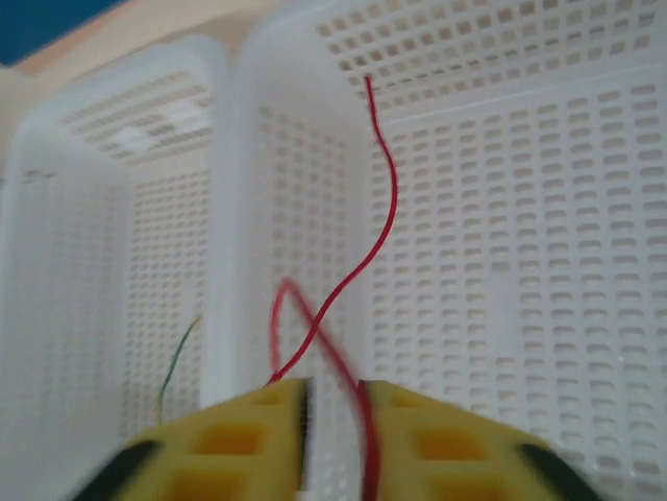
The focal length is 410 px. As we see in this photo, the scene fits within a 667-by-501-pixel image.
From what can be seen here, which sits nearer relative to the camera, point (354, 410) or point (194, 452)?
point (194, 452)

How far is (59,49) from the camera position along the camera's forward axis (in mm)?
315

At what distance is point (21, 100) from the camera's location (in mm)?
391

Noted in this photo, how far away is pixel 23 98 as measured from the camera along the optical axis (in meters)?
0.386

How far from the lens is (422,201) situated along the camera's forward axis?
0.909 ft

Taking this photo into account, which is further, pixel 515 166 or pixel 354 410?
pixel 354 410

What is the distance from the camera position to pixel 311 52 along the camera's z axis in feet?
0.810

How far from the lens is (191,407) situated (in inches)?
14.03

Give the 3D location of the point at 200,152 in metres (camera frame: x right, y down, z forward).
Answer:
(-0.120, -0.090, 0.376)

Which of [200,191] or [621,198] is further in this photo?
[200,191]

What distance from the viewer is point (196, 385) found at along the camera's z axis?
0.356 m

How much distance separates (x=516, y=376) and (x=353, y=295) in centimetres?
11.3

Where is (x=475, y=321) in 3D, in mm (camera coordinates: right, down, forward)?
(89, 44, 252)

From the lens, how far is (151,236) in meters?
0.408

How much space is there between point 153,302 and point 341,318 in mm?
213

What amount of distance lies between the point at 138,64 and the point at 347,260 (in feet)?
0.676

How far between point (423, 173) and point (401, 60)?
7.4 cm

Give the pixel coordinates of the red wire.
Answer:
(394, 198)
